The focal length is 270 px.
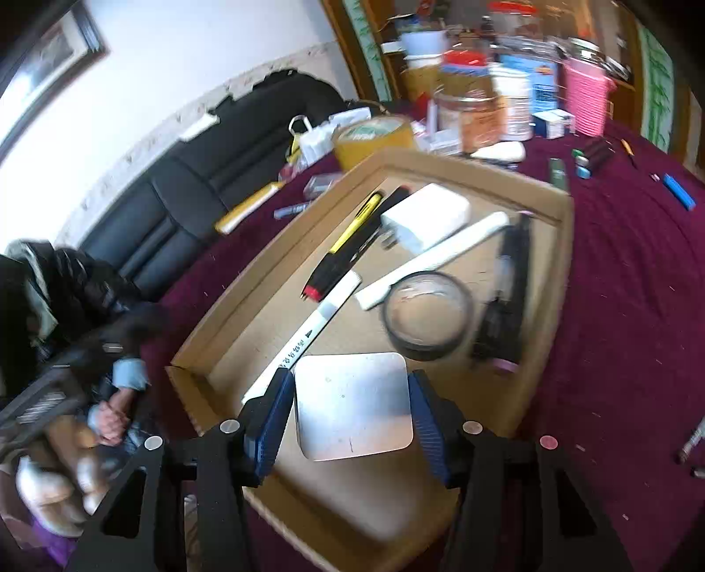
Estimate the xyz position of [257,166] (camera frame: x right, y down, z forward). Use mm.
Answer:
(-390, -588, 1010)

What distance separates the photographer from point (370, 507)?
0.121 metres

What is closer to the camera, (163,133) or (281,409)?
(281,409)

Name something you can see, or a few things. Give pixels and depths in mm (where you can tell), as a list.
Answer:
- tray (565,264): 129 mm
- white marker (317,326): 192 mm
- purple cloth (638,308)
- white charger (424,216): 196 mm
- pale square block (353,405): 106 mm
- tape roll (427,313): 177 mm

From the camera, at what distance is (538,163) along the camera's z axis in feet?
0.791

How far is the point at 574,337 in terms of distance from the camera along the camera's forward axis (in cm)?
13.5

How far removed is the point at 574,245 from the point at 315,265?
23.5 cm

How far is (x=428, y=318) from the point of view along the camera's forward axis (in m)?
0.175

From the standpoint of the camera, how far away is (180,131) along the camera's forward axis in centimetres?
91.5

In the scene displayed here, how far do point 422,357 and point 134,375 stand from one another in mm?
622

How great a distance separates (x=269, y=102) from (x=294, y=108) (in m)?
0.128

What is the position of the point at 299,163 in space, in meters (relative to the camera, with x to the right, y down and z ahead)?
(-0.191, -0.549, 0.954)

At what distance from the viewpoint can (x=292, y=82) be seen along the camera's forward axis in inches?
38.94

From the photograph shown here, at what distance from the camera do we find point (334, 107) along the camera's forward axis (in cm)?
115.2

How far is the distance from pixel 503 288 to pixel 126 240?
47.14 inches

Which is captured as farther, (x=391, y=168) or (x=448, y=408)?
(x=391, y=168)

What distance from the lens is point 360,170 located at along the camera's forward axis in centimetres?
25.9

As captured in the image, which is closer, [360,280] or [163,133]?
[360,280]
